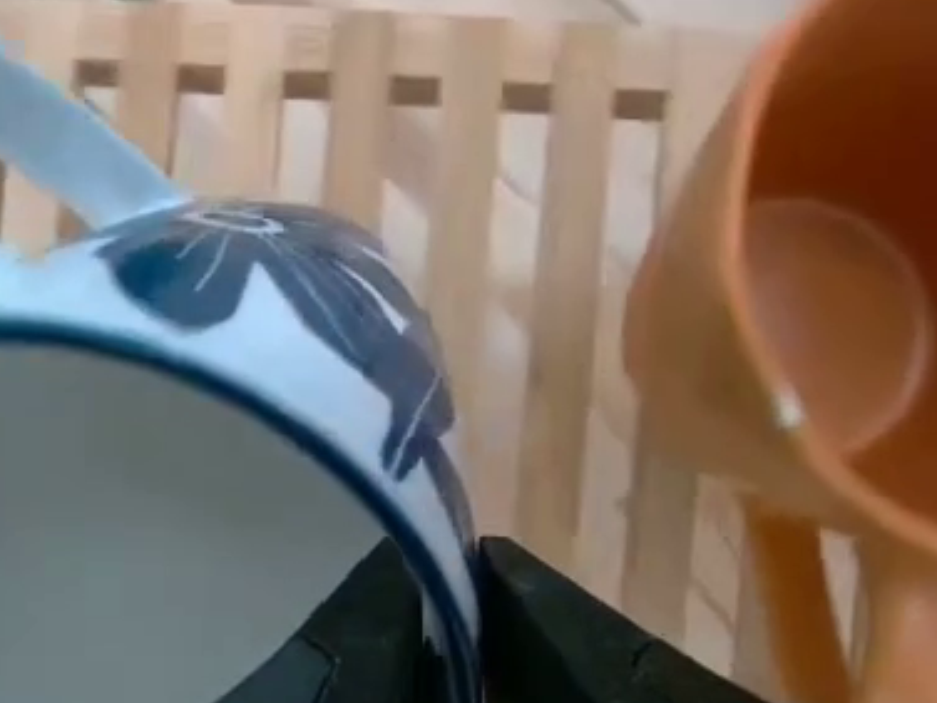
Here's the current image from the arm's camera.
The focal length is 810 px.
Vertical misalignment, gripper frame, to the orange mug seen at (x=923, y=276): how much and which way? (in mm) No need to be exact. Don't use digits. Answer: Twenty-six millimetres up
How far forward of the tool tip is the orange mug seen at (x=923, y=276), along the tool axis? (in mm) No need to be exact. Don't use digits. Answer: Eighty-seven millimetres
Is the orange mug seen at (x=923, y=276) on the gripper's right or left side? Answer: Right
